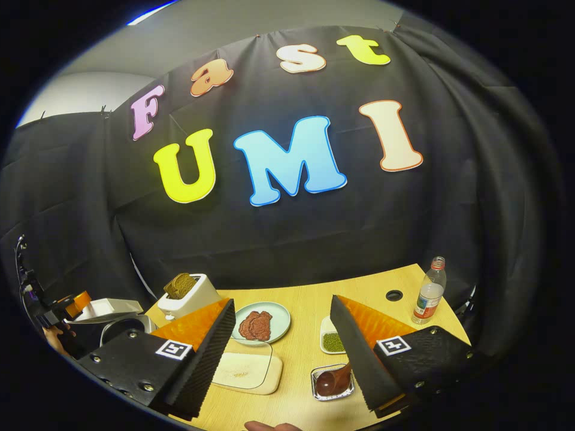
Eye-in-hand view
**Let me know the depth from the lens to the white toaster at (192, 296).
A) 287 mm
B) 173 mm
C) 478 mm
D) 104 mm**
C)

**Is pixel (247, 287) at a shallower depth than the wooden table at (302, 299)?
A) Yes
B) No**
B)

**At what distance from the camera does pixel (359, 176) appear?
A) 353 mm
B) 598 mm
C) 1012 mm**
B)

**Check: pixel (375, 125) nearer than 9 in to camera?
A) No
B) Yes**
A)

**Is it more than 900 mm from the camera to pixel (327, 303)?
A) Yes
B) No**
B)

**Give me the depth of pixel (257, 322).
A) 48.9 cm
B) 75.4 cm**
A)

